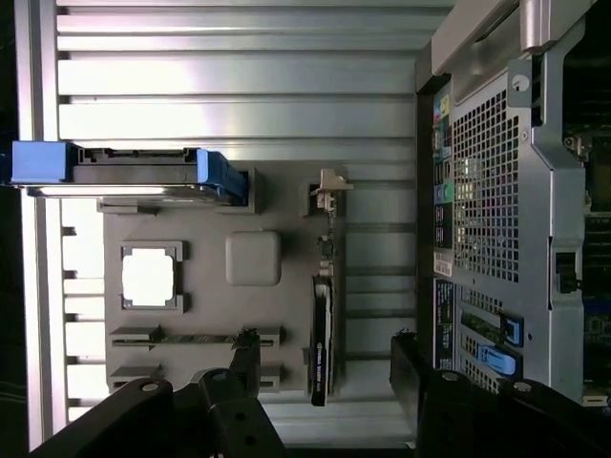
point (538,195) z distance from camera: 18.5 centimeters.
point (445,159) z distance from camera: 30.4 centimeters.
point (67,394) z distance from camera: 34.6 centimeters.
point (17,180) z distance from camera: 18.1 centimeters.
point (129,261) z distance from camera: 32.0 centimeters.
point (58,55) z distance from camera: 34.1 centimeters.
